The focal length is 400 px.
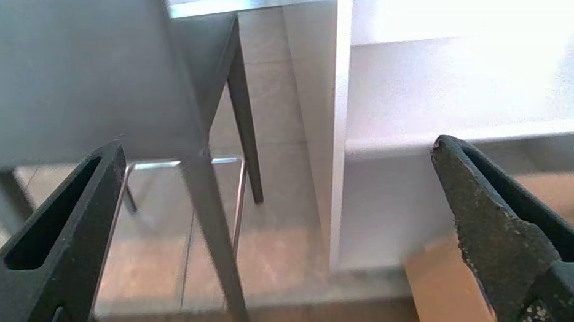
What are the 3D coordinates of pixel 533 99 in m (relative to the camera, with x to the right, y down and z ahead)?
(0.427, -0.108, 0.722)

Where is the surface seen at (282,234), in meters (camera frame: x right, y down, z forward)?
(-0.012, 0.207, 1.116)

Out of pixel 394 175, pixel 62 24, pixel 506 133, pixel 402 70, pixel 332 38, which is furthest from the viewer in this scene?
pixel 394 175

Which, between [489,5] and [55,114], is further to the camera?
[489,5]

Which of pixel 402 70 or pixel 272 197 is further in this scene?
pixel 272 197

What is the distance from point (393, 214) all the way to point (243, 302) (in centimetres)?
42.6

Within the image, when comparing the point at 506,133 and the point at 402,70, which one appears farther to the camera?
the point at 402,70

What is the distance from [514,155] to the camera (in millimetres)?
1105

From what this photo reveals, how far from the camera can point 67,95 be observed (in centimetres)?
45.4

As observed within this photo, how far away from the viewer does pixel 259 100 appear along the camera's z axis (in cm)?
163.1

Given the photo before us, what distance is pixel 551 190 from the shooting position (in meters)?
0.746

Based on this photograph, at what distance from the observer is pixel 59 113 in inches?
18.52

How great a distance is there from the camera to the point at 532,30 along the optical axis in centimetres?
91.6

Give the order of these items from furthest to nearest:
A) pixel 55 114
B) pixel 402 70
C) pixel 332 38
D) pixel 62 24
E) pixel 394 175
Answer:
1. pixel 394 175
2. pixel 402 70
3. pixel 332 38
4. pixel 55 114
5. pixel 62 24

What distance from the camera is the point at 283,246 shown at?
1.083 metres

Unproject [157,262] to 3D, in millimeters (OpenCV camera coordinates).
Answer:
(-354, 279, 1058)

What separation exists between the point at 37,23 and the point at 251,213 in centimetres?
85.4

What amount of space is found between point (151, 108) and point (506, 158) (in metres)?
0.977

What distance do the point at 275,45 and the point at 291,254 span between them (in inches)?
49.51

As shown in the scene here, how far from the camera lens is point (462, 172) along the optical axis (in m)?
0.107

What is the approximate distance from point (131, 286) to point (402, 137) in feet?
2.558

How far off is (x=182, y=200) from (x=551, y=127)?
95.0cm

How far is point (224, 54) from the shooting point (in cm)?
69.6
